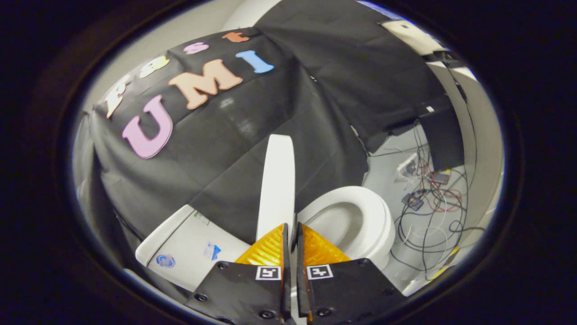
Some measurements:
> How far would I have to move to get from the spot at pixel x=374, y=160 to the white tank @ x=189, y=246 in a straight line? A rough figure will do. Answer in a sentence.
The white tank @ x=189, y=246 lies at a distance from the spot at pixel x=374, y=160 of about 124 cm.
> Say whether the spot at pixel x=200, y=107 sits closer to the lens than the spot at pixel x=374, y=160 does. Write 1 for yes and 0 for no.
1
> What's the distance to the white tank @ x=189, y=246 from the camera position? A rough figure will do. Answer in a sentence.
The white tank @ x=189, y=246 appears at a camera distance of 24 cm.
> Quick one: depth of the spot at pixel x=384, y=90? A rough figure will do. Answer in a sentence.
From the look of it, the spot at pixel x=384, y=90 is 72 cm from the camera.
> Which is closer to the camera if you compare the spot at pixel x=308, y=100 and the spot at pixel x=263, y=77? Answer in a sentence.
Between the spot at pixel x=308, y=100 and the spot at pixel x=263, y=77, the one more in the foreground is the spot at pixel x=263, y=77.
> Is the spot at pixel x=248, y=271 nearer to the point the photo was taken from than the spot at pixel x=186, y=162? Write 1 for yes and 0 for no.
1
